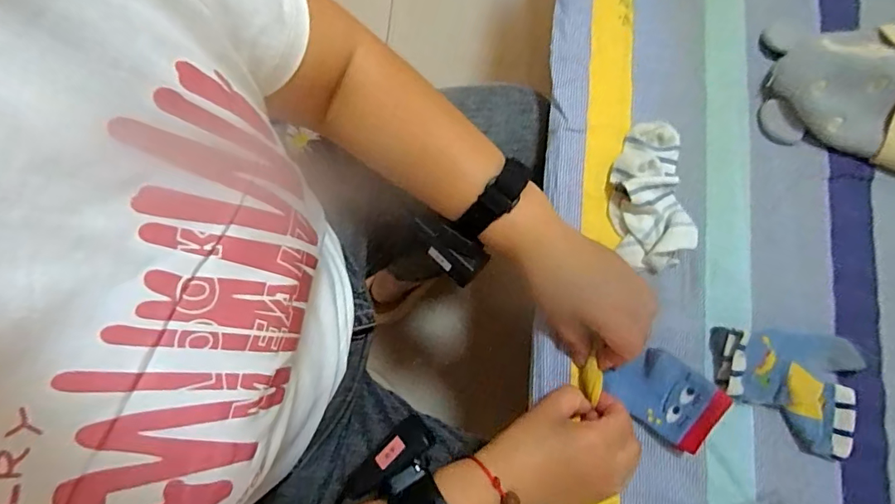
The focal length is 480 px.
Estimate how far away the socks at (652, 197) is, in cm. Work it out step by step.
Opposite edges: (635, 125), (662, 270)
Actual size ≈ 13.3 cm
Size in the image = √((662 − 635)² + (270 − 125)²) = 147 px
Distance = focal length × actual size ÷ size in the image = 480 × 13.3 ÷ 147 = 43.4 cm
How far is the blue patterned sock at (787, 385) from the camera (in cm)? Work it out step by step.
Opposite edges: (713, 367), (865, 367)
Actual size ≈ 12.9 cm
Size in the image = 865 − 713 = 152 px
Distance = focal length × actual size ÷ size in the image = 480 × 12.9 ÷ 152 = 40.7 cm
